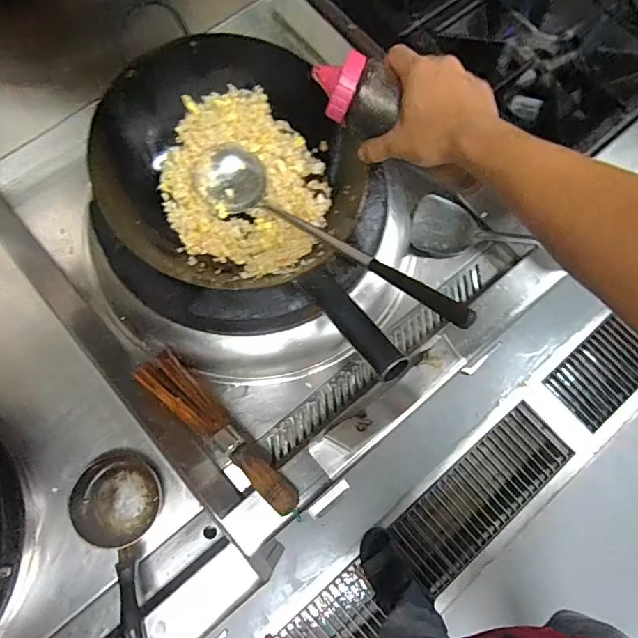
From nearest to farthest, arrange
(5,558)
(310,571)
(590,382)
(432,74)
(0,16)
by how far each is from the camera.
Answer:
1. (432,74)
2. (5,558)
3. (0,16)
4. (310,571)
5. (590,382)

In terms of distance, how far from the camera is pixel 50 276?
0.687m

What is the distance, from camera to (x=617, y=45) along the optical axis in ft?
2.410

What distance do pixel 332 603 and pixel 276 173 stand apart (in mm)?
1121

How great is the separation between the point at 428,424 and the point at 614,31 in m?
0.985

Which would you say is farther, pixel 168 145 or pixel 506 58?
pixel 506 58

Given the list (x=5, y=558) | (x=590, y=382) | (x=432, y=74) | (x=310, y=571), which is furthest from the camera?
(x=590, y=382)

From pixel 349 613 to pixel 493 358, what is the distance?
0.861 m

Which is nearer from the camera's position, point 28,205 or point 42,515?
point 42,515

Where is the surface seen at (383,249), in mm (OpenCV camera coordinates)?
(98, -98, 702)

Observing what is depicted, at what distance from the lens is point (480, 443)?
1.353m

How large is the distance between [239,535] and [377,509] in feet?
2.722

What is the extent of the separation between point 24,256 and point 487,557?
1.275m

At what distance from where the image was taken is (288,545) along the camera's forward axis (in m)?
1.225

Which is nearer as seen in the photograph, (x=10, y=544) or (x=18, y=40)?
(x=10, y=544)

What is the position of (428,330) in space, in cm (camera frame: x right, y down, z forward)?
(16.0, 2.1, 66.6)

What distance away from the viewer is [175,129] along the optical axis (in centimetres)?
67.8

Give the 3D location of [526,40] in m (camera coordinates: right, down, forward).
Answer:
(0.313, -0.408, 0.735)

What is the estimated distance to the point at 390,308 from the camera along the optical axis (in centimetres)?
68.9

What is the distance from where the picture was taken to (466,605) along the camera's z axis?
121.9 cm

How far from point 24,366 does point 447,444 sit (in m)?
1.090

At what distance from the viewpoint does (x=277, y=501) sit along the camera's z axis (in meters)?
0.528

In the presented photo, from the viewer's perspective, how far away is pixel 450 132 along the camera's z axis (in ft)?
1.286
